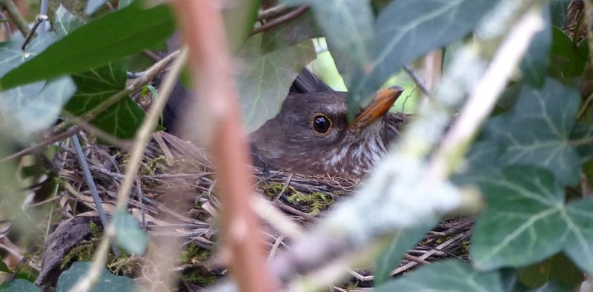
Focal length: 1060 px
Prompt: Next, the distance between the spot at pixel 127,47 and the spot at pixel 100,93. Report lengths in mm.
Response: 68mm

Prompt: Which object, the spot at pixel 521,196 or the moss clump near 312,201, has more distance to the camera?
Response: the moss clump near 312,201

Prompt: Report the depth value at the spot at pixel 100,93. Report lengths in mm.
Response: 334mm

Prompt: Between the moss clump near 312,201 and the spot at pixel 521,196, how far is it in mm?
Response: 194mm

